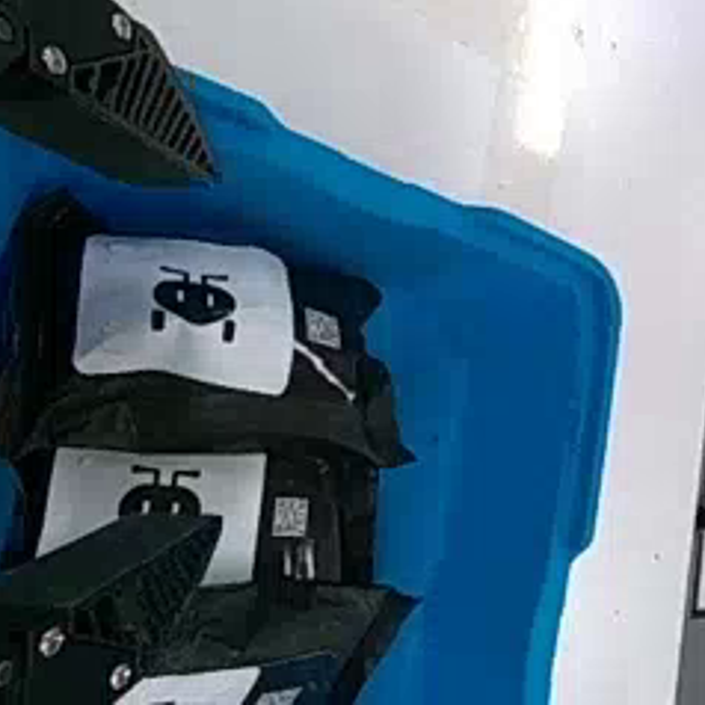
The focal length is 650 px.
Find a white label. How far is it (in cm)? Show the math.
Pixel: (182, 312)
Opposite edges: (81, 301), (290, 325)
Span in pixels = sqrt((290 - 81)**2 + (325 - 301)**2) = 210 px
Real span ~ 6.3 cm
Depth = focal length * real span / span in pixels = 650 * 6.3 / 210 = 19.5 cm
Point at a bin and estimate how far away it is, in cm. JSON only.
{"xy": [493, 327], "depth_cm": 30.2}
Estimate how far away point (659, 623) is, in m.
0.396
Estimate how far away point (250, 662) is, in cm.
19.7
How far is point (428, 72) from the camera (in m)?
0.313
